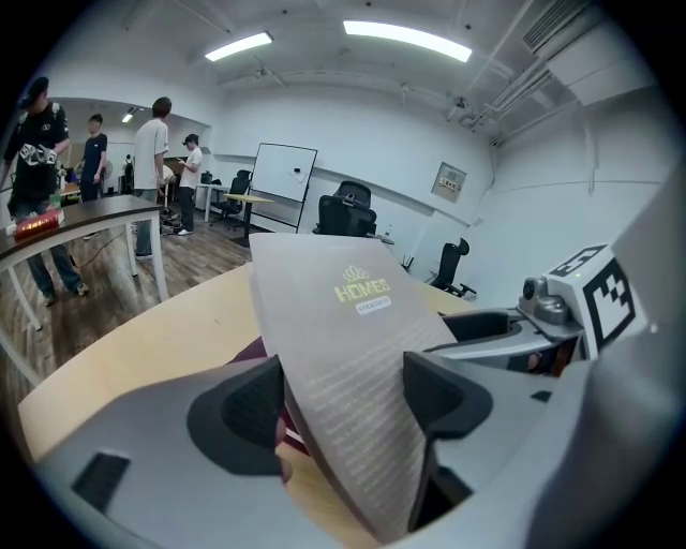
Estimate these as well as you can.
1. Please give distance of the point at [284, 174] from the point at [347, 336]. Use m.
3.094 metres
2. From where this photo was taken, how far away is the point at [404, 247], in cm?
263.6 centimetres
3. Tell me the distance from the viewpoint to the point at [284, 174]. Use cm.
240.2 centimetres
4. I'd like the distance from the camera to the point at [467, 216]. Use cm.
215.2 centimetres
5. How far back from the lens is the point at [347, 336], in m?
0.094 metres
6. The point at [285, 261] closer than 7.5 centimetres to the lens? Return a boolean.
False
